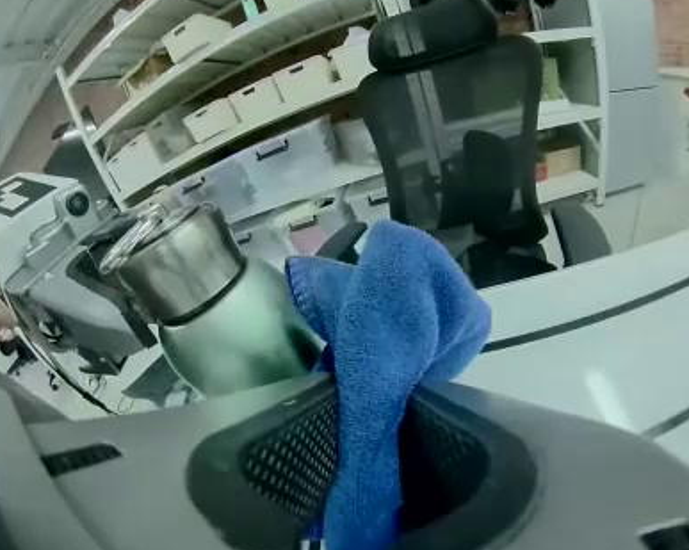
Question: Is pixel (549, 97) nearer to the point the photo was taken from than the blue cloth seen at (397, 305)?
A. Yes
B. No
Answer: B. No

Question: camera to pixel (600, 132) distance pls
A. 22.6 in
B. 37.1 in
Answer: B. 37.1 in

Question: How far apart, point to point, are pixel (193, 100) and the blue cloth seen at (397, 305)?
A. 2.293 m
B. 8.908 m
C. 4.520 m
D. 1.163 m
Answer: A. 2.293 m

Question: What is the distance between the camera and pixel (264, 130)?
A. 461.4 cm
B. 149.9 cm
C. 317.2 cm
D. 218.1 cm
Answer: B. 149.9 cm

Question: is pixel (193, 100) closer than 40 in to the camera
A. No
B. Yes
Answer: A. No

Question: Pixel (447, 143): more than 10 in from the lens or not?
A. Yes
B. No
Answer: A. Yes

